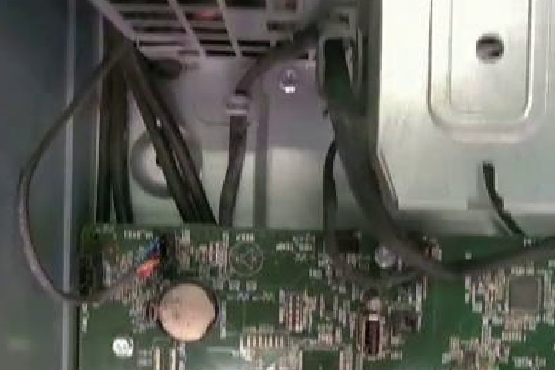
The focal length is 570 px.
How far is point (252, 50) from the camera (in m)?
0.20
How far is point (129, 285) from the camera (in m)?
0.21
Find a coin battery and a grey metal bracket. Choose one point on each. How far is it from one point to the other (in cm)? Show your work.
Coin battery: pixel (186, 312), depth ≈ 20.1 cm
Grey metal bracket: pixel (484, 52), depth ≈ 12.6 cm
Offset in the image plane ≈ 10.9 cm
Depth offset = 20.1 - 12.6 = 7.5 cm
Total distance = sqrt(offset in the image plane^2 + depth offset^2) = sqrt(10.9^2 + 7.5^2) = 13.2 cm
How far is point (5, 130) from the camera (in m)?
0.15
